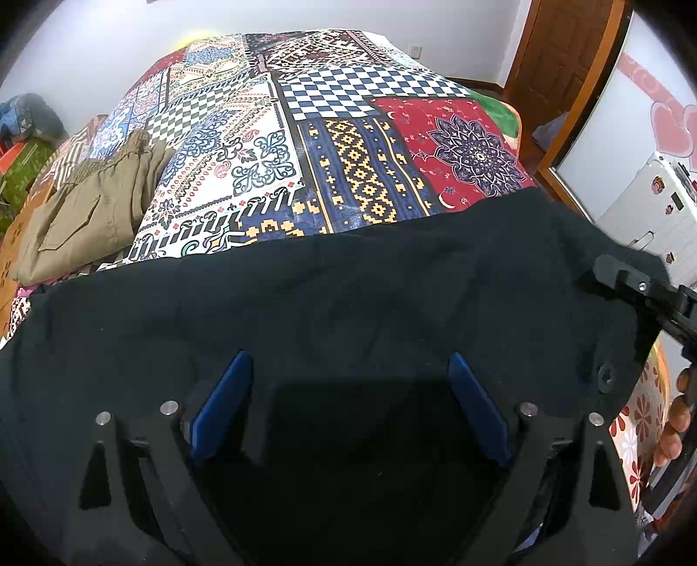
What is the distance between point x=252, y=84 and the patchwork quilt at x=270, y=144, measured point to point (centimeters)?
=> 14.3
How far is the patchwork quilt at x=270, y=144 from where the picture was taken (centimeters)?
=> 19.5
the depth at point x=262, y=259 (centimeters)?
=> 13.0
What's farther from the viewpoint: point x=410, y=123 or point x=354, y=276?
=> point x=410, y=123
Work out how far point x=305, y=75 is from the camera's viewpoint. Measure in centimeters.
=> 26.2
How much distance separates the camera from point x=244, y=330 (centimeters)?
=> 11.5
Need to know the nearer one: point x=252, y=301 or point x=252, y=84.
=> point x=252, y=301
